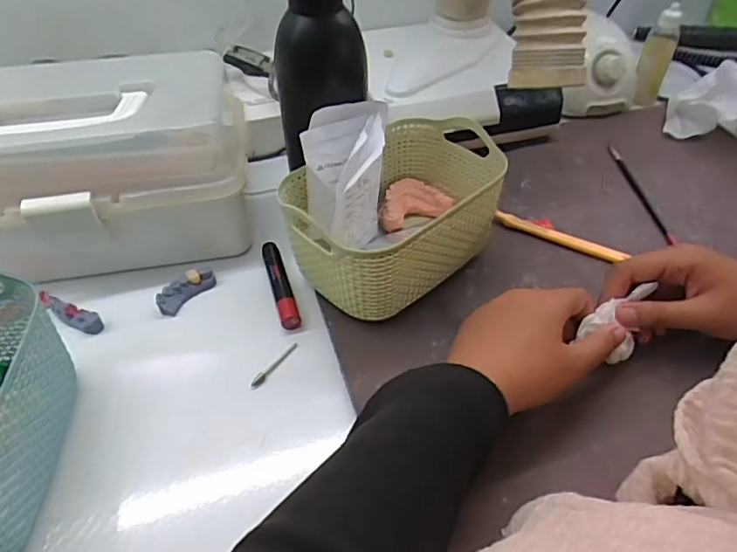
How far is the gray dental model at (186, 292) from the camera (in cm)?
42.4
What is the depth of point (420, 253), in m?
0.38
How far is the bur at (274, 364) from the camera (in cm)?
37.9
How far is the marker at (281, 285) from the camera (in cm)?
42.6
